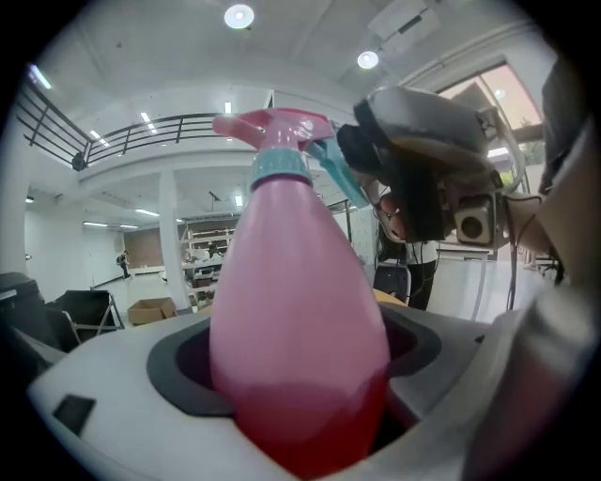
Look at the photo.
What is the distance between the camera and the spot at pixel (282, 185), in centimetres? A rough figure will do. 7
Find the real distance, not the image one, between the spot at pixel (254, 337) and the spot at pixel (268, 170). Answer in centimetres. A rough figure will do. 7
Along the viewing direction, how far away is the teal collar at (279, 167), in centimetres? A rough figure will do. 7
